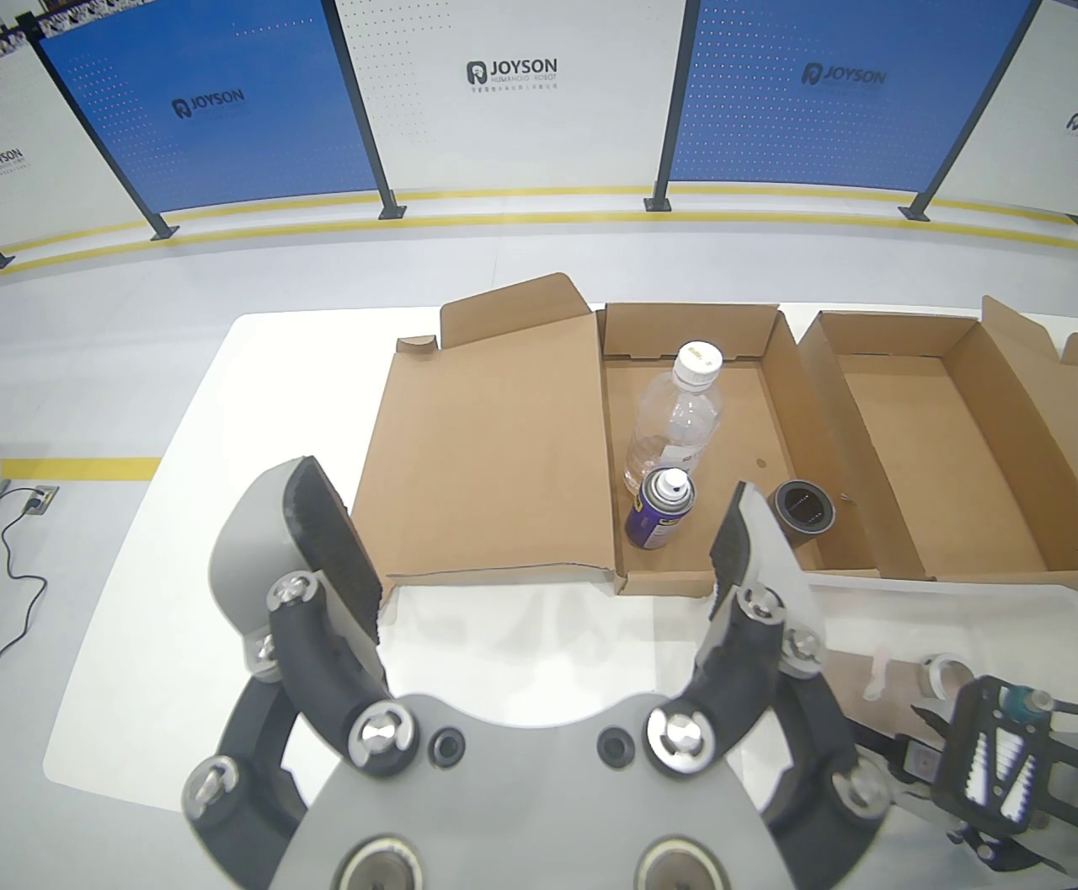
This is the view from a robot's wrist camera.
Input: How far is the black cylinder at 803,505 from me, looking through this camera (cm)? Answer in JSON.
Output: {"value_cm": 35.0}
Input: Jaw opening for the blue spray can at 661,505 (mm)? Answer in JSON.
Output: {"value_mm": 39}
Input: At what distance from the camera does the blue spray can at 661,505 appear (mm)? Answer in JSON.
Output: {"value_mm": 315}
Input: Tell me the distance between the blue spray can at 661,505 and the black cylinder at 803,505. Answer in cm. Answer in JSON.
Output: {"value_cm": 14.4}
